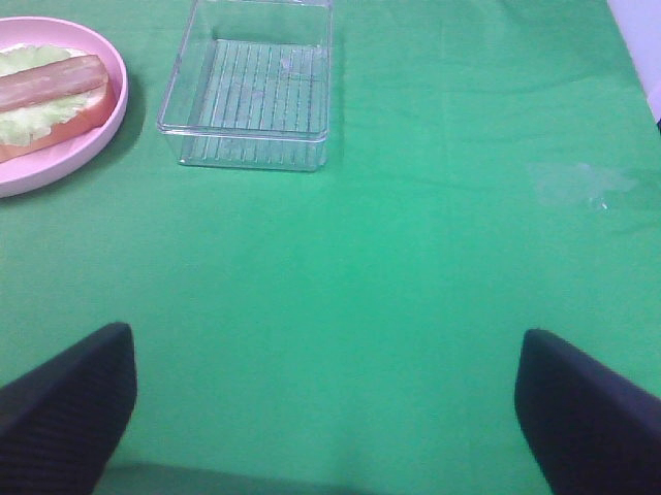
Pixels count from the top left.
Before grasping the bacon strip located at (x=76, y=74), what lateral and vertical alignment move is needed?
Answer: left by 0.207 m and up by 0.038 m
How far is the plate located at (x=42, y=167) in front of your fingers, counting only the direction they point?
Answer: 0.279 m
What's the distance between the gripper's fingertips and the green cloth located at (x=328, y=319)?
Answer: 0.244 m
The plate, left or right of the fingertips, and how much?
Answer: left by 0.207 m
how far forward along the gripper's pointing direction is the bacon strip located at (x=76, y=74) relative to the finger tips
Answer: 0.362 m
